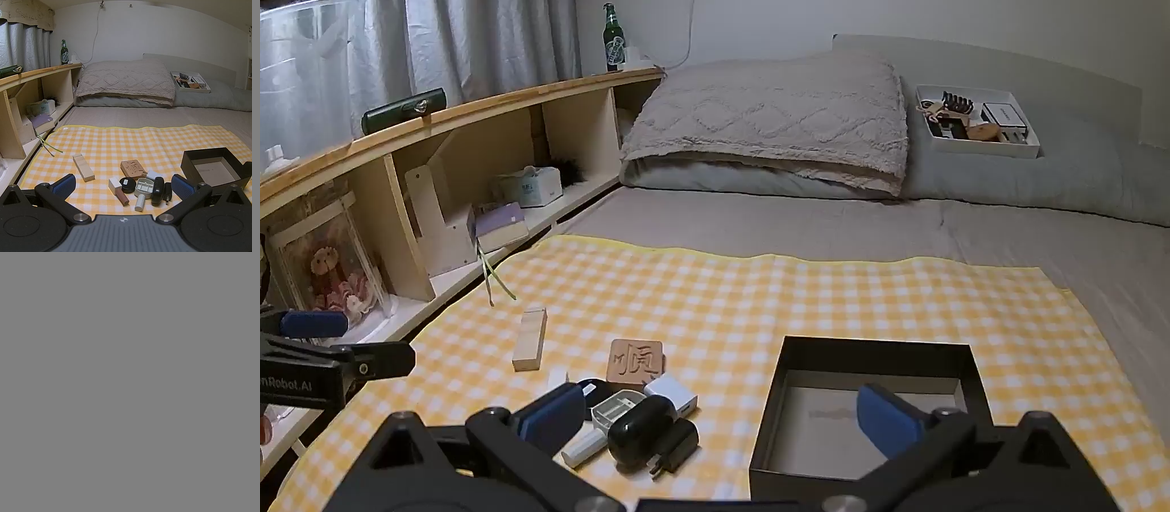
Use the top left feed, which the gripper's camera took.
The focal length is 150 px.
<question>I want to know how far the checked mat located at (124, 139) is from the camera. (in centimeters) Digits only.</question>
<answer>64.3</answer>
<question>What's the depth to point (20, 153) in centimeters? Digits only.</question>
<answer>40.2</answer>
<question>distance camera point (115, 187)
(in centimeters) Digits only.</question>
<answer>35.1</answer>
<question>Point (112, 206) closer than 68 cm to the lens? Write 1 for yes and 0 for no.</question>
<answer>1</answer>
